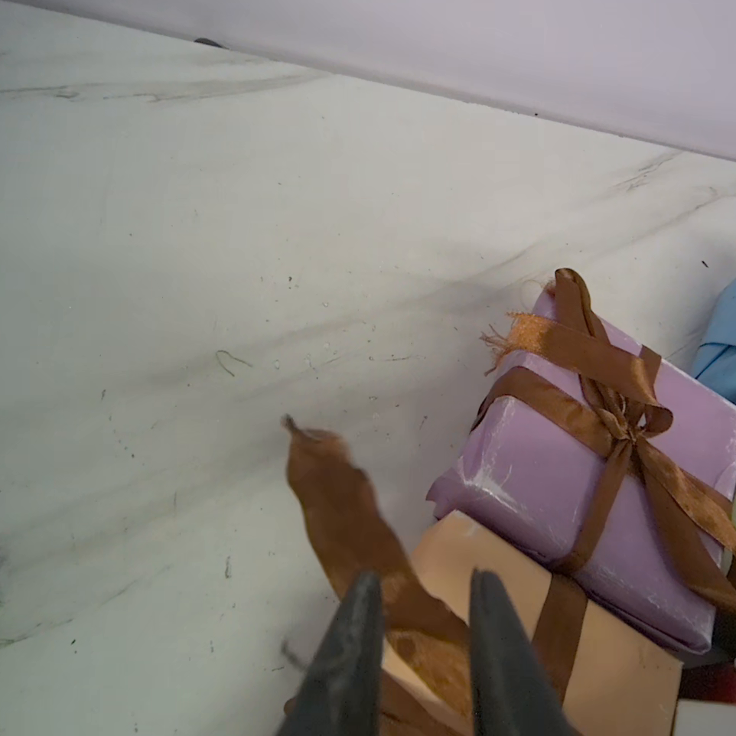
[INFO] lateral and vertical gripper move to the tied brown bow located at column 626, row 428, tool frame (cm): 10.2 right and 9.0 down
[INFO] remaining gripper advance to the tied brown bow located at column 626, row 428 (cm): 15.6
